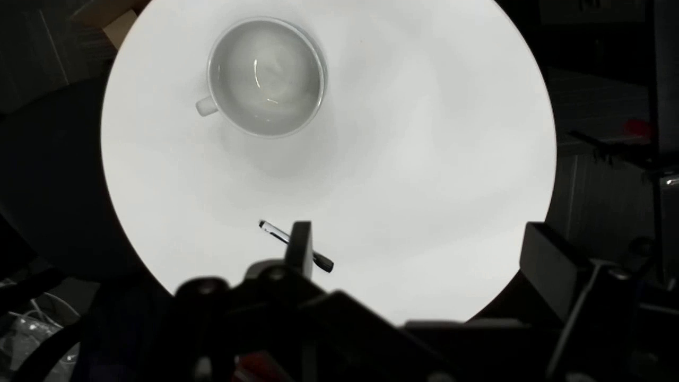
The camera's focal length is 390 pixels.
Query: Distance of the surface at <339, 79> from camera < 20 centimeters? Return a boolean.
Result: False
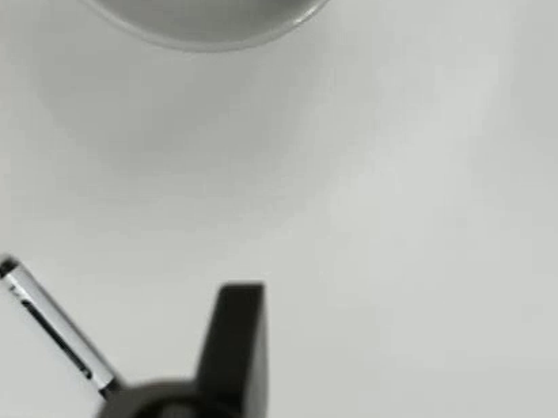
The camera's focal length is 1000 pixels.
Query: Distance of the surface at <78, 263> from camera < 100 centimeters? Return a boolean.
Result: True
